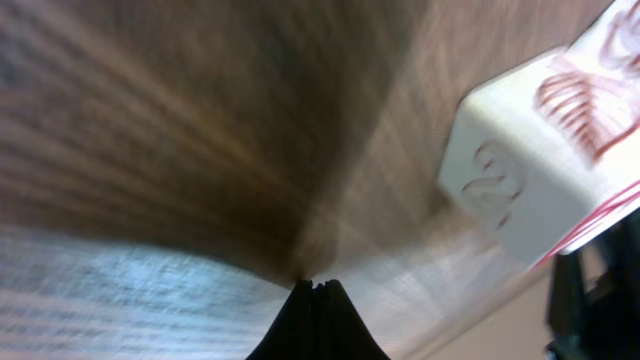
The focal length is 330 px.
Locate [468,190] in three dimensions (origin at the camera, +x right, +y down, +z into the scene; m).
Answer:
(0.034, 0.002, 0.075)

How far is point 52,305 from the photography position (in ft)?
0.169

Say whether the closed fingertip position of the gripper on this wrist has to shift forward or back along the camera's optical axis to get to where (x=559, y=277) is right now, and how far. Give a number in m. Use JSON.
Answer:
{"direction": "forward", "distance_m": 0.084}

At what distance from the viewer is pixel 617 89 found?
6.2 cm

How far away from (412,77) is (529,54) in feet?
0.102

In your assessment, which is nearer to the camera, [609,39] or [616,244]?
[609,39]

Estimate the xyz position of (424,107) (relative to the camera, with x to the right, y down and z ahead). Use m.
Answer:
(0.020, -0.014, 0.061)

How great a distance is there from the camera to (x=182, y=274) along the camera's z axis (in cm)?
6.3

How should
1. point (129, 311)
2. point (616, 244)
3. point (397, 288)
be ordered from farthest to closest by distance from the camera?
point (616, 244) → point (397, 288) → point (129, 311)

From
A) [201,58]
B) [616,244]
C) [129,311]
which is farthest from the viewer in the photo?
[616,244]

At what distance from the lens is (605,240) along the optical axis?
0.180m

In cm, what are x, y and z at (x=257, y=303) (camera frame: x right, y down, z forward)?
(-1.7, 3.4, 8.9)

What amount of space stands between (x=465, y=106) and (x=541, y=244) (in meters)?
0.030

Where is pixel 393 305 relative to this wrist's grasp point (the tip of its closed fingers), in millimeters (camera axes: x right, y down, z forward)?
(41, 34, 81)

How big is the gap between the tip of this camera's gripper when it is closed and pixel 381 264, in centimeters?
3.1

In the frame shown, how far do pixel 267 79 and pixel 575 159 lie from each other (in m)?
0.052

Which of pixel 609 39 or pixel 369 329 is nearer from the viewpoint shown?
pixel 609 39

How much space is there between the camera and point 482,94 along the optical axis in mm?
64

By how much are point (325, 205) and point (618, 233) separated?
189mm

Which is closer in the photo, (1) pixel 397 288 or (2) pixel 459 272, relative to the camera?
(1) pixel 397 288

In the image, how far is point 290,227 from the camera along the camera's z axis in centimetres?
7.0

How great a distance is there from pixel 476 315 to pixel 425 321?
1.033 feet

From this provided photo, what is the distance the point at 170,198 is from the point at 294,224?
2.8cm

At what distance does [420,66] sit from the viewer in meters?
0.053

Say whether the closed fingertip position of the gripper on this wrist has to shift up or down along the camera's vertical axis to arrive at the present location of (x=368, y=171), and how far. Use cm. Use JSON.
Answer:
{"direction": "up", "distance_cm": 3.6}

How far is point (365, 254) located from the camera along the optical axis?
10.1 centimetres

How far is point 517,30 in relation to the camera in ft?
0.192
